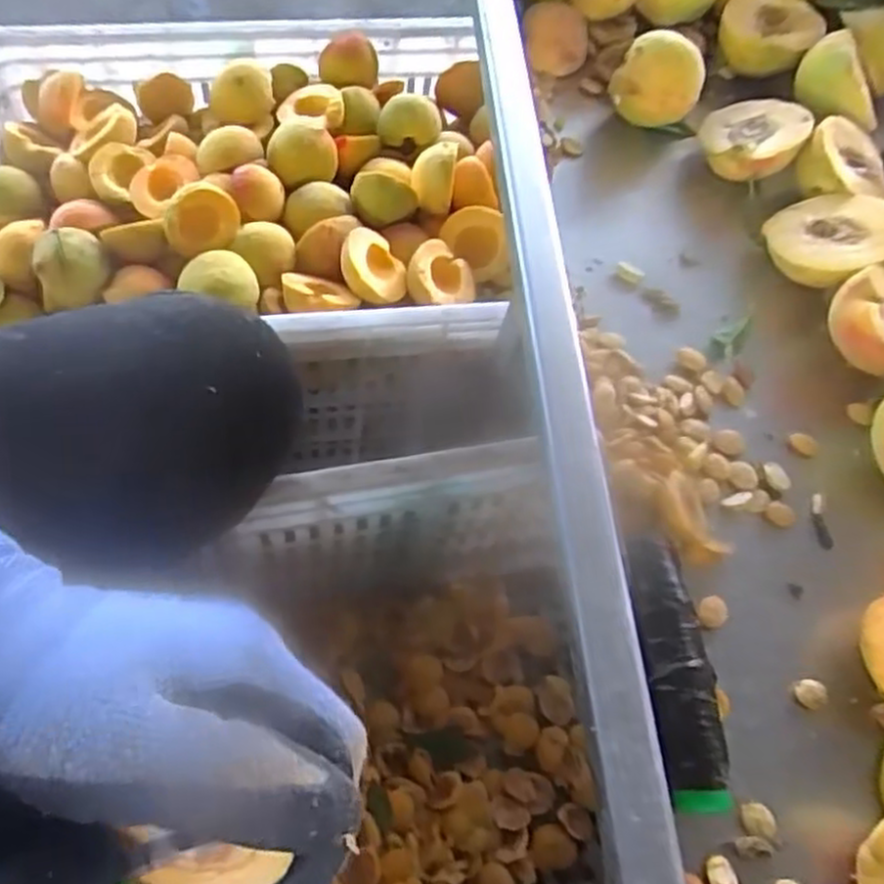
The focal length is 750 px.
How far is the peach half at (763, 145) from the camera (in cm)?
45.8
